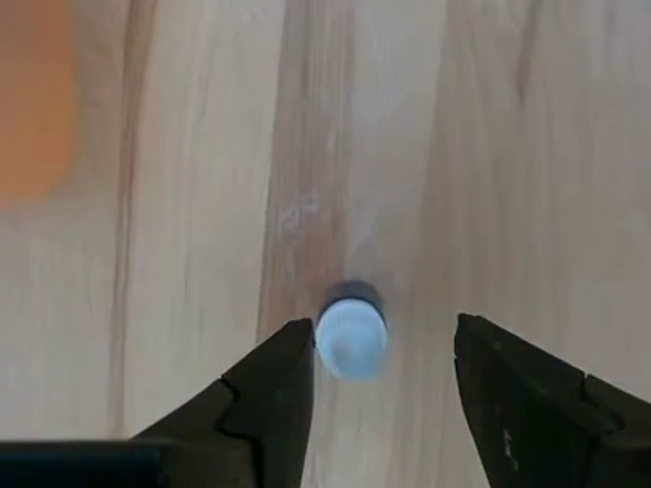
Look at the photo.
If you measured straight from the bottle @ [351, 334] to the spot at pixel [610, 90] with a ruler, what would you get? In centimeters, please.
10.4 cm
how far away is the spot at pixel [506, 478] from the spot at pixel [631, 278]
In centimeters, please.
9.6 cm
What's the length of the vector from the spot at pixel [607, 131] to the spot at pixel [322, 249]? In centimeters, please.
9.1 cm
What depth would a depth sensor at the camera report for the bottle @ [351, 334]? In centimeters, please.
14.2 cm
How far is the spot at pixel [234, 11] from where the picture was taken? In centimeters, please.
14.6 cm
Could you estimate how far the spot at pixel [631, 278] is from the camera? In centimeters, please.
14.7 cm
